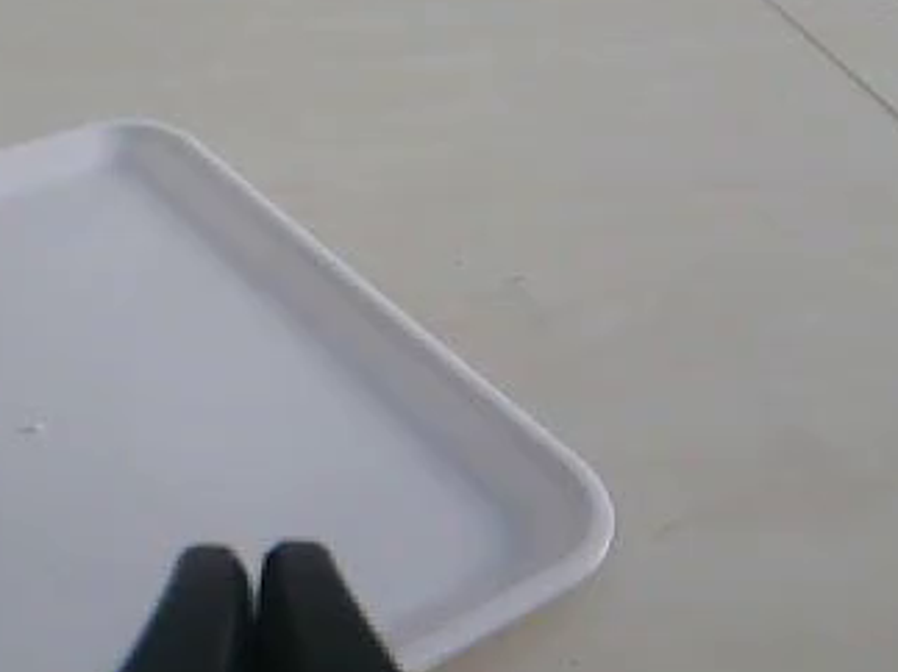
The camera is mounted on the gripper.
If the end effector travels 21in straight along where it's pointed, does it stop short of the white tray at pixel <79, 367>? Nope
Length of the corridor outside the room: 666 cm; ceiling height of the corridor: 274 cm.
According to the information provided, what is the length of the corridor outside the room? The corridor outside the room is 666 cm long.
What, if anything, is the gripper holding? Nothing visible.
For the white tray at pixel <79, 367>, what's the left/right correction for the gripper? 2.0in left
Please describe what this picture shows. The picture shows part of a shallow white tray with rounded corners resting on a pale, flat surface, with the tips of two dark gripper fingers visible at the bottom edge.
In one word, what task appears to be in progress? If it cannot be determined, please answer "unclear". Unclear
